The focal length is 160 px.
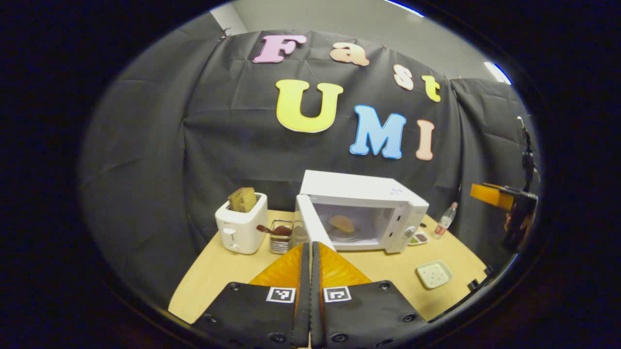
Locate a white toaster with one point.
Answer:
(241, 230)

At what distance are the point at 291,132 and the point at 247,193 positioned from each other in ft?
1.352

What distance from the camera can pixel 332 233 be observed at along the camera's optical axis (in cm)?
57.2

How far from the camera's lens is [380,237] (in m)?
0.510

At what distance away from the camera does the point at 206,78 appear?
0.525 metres

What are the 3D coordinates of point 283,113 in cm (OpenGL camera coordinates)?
(-13.3, 36.4, -69.4)

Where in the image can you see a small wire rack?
(280, 240)

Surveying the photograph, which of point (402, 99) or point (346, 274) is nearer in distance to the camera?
point (346, 274)

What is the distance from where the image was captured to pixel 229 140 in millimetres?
679

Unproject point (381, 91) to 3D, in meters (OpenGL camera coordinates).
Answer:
(0.420, 0.585, -0.718)

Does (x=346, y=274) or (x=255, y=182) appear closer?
(x=346, y=274)

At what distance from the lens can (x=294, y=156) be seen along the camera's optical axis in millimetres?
775

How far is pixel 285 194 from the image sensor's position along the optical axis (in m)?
0.821

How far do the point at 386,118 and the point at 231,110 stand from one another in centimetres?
86.1

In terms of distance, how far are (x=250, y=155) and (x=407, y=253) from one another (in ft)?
2.951

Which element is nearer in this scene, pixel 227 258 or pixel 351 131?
pixel 227 258

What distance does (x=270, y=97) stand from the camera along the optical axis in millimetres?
651

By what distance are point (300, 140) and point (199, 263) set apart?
29.62 inches

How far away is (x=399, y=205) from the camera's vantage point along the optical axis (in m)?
0.436

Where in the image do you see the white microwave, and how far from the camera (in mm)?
(369, 194), 453 mm
